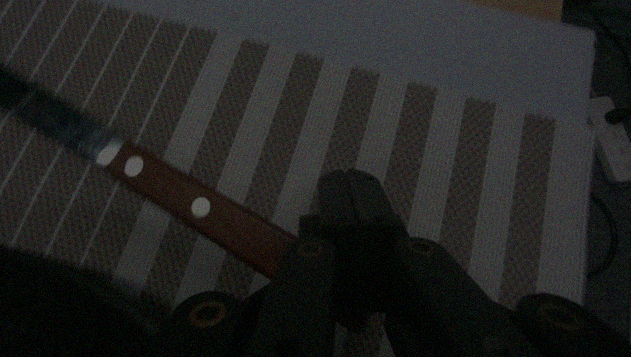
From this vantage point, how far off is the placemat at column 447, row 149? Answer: Roughly 119mm.
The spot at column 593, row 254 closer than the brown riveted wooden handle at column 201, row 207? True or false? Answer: False.
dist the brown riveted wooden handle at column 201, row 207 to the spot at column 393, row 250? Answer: Best guess: 50mm.
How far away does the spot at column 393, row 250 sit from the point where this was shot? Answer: Roughly 69mm from the viewpoint.
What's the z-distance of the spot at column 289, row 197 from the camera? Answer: It's about 114mm away.
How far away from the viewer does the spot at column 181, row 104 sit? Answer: 123mm, roughly.
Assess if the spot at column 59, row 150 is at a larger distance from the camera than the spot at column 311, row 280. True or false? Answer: True.
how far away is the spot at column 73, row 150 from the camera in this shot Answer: Roughly 114mm from the viewpoint.
